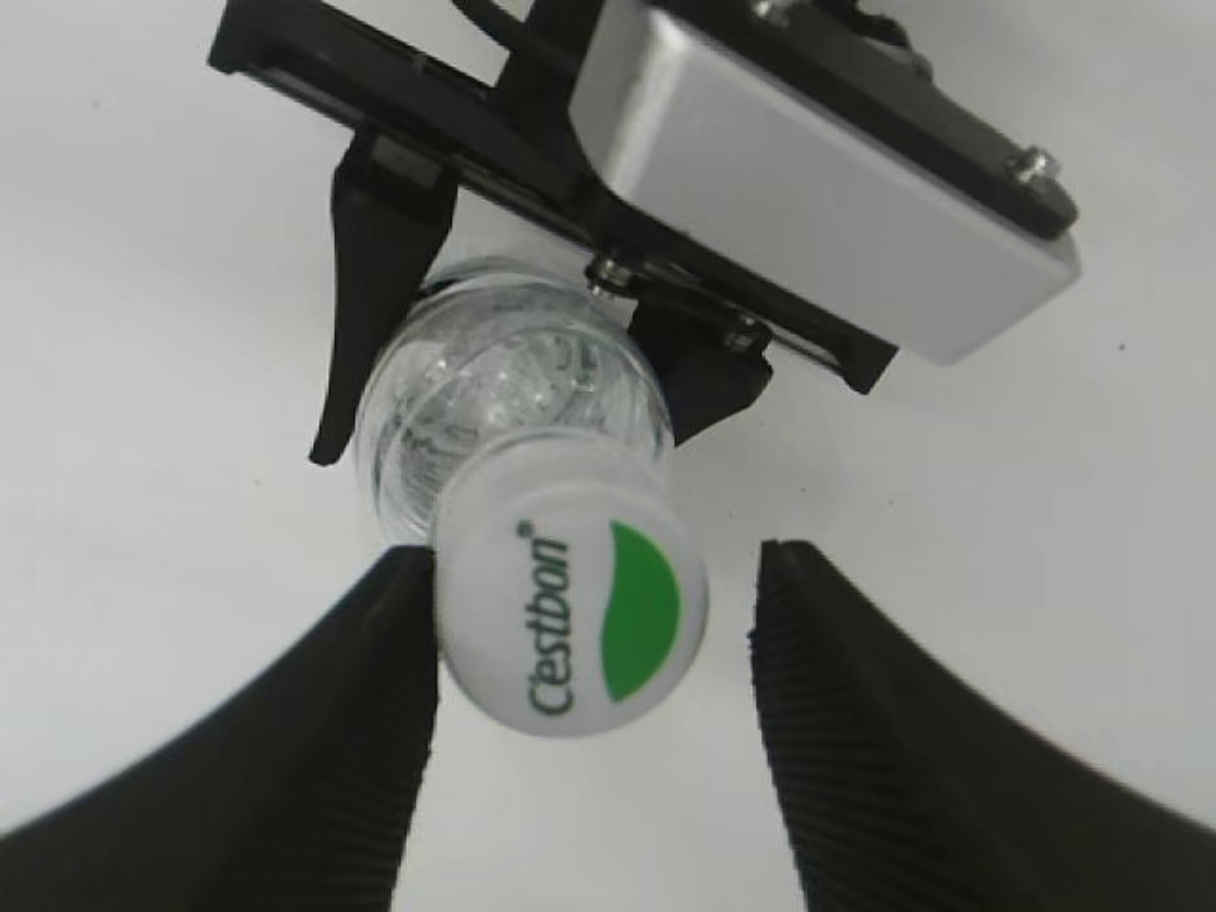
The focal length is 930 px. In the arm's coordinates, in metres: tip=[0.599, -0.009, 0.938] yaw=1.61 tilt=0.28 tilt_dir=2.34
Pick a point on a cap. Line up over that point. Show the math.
Cap: pixel (569, 580)
Spot straight below the gripper: (603, 615)
Gap right in the picture ≈ -0.008 m
Gap up in the picture ≈ 0.012 m
Picture right, in the arm's axes = (cos(yaw), sin(yaw)) = (cos(1.61), sin(1.61)) = (-0.039, 0.999)
Picture up, in the arm's axes = (-sin(yaw), cos(yaw)) = (-0.999, -0.039)
Move = gap right · picture right + gap up · picture up = -0.008 · (-0.039, 0.999) + 0.012 · (-0.999, -0.039) = (-0.012, -0.008) m
Goal = tip + move = (0.599, -0.009) + (-0.012, -0.008) = (0.587, -0.017) m
Distance to move = √((-0.012)² + (-0.008)²) = 0.014 m
Lined up to begin with (within 0.02 m)? 0.014 < 0.02, so yes
